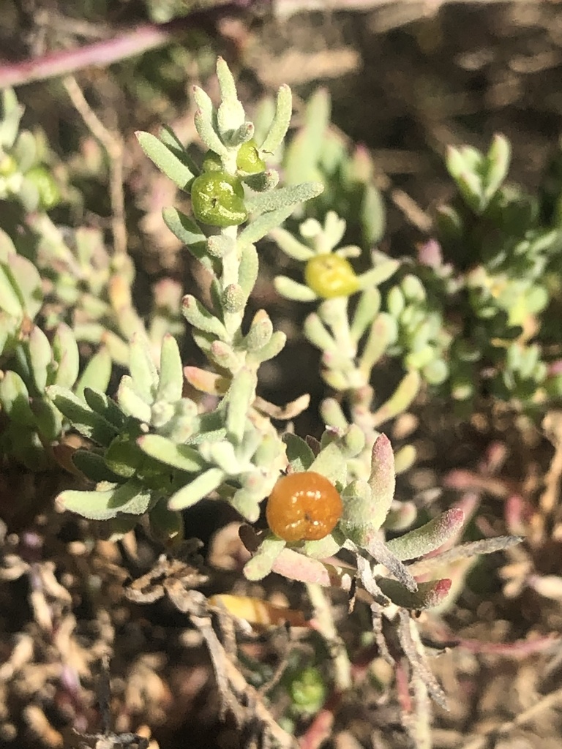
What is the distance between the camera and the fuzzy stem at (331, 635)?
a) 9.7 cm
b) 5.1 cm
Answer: a) 9.7 cm
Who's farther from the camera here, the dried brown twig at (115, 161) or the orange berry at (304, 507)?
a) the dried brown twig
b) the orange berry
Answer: a) the dried brown twig
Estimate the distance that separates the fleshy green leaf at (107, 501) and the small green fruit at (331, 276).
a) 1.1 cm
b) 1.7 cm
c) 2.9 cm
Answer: c) 2.9 cm
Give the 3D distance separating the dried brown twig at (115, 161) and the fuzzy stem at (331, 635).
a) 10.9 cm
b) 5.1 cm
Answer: b) 5.1 cm
